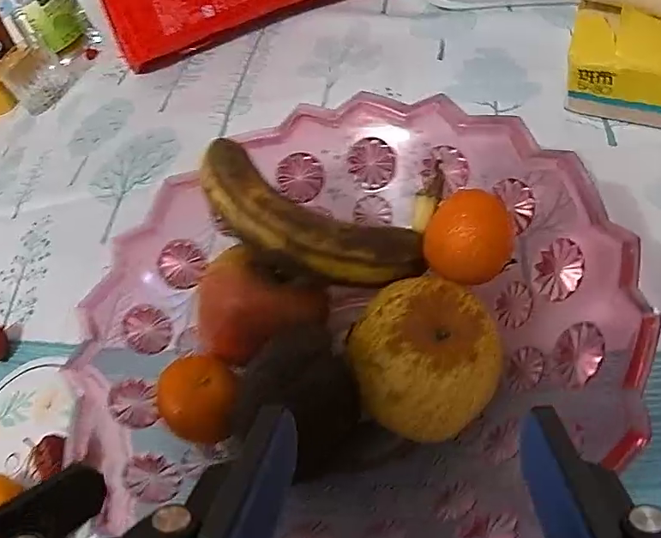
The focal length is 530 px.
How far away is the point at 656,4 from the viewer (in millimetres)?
254

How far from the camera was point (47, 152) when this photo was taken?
521mm

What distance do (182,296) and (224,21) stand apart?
0.327 metres

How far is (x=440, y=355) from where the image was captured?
19.7 cm

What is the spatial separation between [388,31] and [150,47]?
25.3 cm

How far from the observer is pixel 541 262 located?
22.8cm

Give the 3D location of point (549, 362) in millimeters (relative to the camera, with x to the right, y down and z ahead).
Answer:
(93, 40, 208)

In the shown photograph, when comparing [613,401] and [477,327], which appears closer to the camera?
[613,401]

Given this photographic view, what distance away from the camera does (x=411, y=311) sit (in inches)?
8.28

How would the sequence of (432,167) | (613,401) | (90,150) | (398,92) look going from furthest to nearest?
(90,150), (398,92), (432,167), (613,401)

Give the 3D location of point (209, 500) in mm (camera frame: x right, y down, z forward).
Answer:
(-23, 40, 85)

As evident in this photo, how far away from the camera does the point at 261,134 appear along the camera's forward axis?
29.8 centimetres

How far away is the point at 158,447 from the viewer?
9.44 inches

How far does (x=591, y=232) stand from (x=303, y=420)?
144 mm

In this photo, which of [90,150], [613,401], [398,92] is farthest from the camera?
[90,150]

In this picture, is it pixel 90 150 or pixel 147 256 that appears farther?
pixel 90 150

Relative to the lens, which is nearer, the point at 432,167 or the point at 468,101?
the point at 432,167

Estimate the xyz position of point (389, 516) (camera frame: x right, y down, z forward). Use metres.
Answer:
(0.023, 0.107, 0.207)

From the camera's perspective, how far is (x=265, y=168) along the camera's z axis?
299 mm

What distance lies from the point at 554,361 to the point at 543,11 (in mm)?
339

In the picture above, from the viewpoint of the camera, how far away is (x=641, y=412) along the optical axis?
151 millimetres

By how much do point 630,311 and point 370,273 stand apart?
0.368 feet

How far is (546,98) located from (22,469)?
45.7 centimetres
